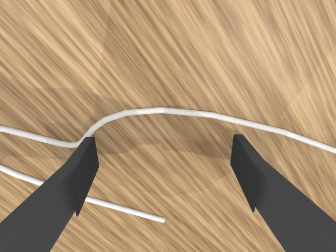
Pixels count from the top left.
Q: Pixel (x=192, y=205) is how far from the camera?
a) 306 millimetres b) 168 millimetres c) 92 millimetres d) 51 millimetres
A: b
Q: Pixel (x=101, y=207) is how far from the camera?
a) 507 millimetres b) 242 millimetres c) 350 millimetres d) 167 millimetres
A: d
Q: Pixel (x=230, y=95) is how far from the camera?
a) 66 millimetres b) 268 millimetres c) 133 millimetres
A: c
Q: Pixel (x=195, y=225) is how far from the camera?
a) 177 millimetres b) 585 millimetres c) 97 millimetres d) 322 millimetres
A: a
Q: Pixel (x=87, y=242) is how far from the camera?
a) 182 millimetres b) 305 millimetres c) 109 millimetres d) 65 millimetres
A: a
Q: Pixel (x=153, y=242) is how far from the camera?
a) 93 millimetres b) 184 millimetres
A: b
